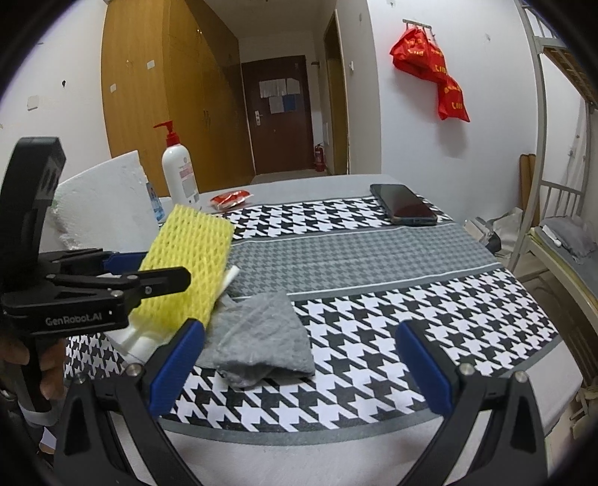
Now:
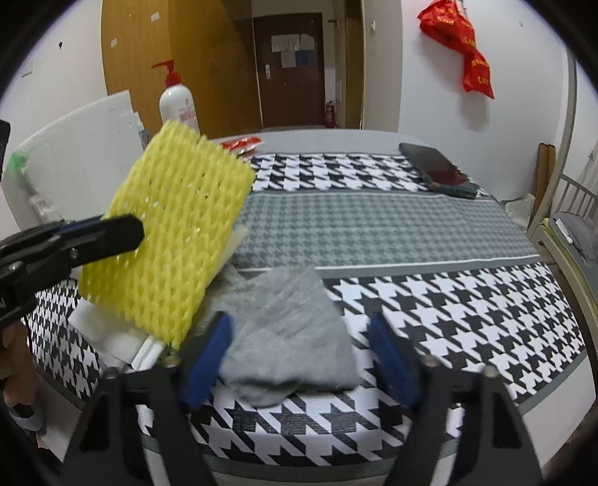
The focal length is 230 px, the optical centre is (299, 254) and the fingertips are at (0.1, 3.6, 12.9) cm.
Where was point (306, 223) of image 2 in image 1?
[284, 262]
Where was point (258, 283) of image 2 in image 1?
[245, 305]
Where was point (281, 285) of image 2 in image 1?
[260, 303]
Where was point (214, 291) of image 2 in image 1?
[214, 311]
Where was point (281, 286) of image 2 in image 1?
[260, 304]
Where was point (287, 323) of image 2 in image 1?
[261, 328]
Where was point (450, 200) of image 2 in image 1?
[410, 230]
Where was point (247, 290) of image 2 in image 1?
[237, 309]
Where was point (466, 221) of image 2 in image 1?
[422, 245]
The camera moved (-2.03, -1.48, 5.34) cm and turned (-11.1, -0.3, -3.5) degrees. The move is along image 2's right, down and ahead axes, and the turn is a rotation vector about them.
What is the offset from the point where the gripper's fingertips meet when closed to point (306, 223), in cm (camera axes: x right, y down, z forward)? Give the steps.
Same point in image 1: (284, 262)
Lens distortion: small
With the camera's turn undone = (284, 262) rotated by (11.1, 0.3, 3.5) degrees = (286, 216)
Shift in x = 286 - 306 = -20 px
Pixels from centre = 286 - 299 = -13 px
Depth = (focal length × move right - pixels from centre × move ahead) / shift = (230 × (-2.03) - (-13) × 5.34) / (-20) = (-466.9 - (-69.42)) / (-20) = -397.48 / (-20) = 19.9 cm
Right of the camera = (x - centre x) × depth / focal length = (306 - 299) × 19.9 / 230 = 0.6 cm
Down from the camera = (y - centre y) × depth / focal length = (223 - 254) × 19.9 / 230 = -2.7 cm
Offset = (right, down, depth) - fingertips = (0.6, -2.7, 19.9) - (0.1, 3.6, 12.9) = (0.5, -6.3, 7.0) cm
Is that point where the fingertips would close? no
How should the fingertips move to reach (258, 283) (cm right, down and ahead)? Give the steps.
Same point in image 1: (245, 305)
Lens distortion: too large to triangulate
Estimated depth ≈ 13.5 cm
Right of the camera = (x - centre x) × depth / focal length = (258 - 299) × 13.5 / 230 = -2.4 cm
Down from the camera = (y - centre y) × depth / focal length = (283 - 254) × 13.5 / 230 = 1.7 cm
Offset = (right, down, depth) - fingertips = (-2.4, 1.7, 13.5) - (0.1, 3.6, 12.9) = (-2.5, -1.9, 0.6) cm
Is that point where the fingertips would close? maybe
